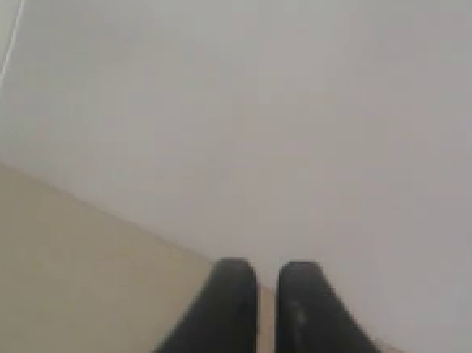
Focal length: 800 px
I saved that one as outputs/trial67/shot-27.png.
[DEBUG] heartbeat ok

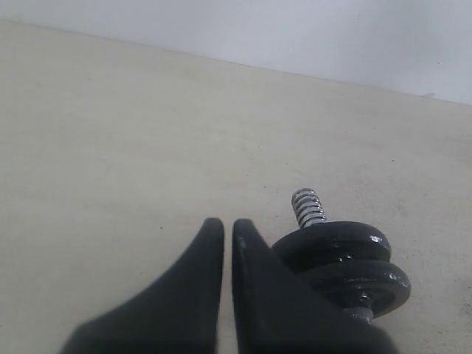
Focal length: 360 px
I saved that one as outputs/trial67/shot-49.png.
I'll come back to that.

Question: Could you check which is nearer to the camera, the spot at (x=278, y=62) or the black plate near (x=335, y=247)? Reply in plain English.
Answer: The black plate near (x=335, y=247) is nearer the lens.

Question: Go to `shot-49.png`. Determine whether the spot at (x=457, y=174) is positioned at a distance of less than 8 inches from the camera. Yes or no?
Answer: No

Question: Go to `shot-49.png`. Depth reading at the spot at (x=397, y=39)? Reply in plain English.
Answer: Looks like 22.8 inches.

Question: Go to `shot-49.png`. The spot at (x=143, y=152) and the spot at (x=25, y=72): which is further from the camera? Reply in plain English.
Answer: The spot at (x=25, y=72) sits farther back.

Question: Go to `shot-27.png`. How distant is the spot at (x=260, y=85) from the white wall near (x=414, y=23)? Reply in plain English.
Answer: Straight line: 5.0 inches.

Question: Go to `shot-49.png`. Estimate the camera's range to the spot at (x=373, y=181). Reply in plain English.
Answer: Approximately 17.1 inches.

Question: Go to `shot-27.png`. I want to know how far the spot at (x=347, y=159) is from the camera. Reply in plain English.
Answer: The camera is 23.9 inches from the spot at (x=347, y=159).

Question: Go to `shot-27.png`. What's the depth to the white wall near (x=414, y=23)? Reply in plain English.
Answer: Its depth is about 21.8 inches.

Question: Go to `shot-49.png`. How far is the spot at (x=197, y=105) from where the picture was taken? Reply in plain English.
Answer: I'd estimate 20.0 inches.

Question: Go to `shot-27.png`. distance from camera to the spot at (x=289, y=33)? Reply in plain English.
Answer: 23.1 inches from the camera.

